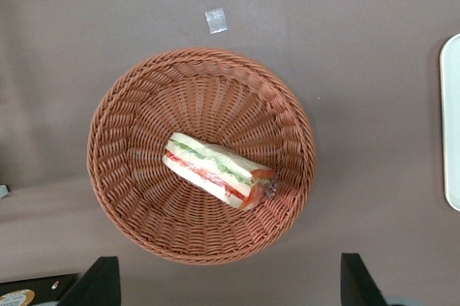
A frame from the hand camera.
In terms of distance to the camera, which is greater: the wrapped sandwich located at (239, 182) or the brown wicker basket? The brown wicker basket is further away.
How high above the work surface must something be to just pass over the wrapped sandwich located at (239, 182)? It reaches 12.2 cm.
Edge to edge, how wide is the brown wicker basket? Something like 29.4 cm.
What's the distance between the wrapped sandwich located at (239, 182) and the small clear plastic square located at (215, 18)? Straight line: 22.7 cm.
